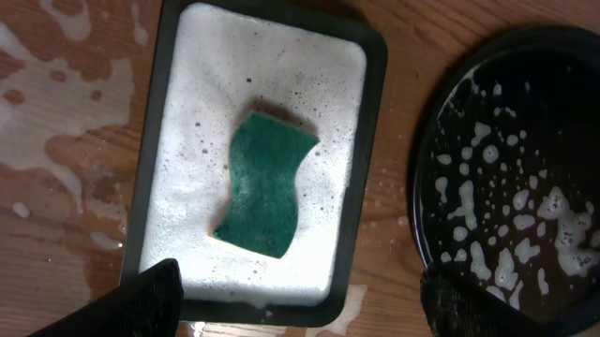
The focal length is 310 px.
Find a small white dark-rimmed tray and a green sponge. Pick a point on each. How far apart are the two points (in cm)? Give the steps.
Small white dark-rimmed tray: at (367, 140), depth: about 29.6 cm
Green sponge: at (265, 183), depth: about 26.0 cm
Offset across the image: about 10.3 cm
Depth offset = 29.6 - 26.0 = 3.6 cm
Distance = sqrt(offset across the image^2 + depth offset^2) = sqrt(10.3^2 + 3.6^2) = 10.9 cm
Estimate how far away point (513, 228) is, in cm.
34.9
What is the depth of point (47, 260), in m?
0.253
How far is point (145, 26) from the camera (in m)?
0.258
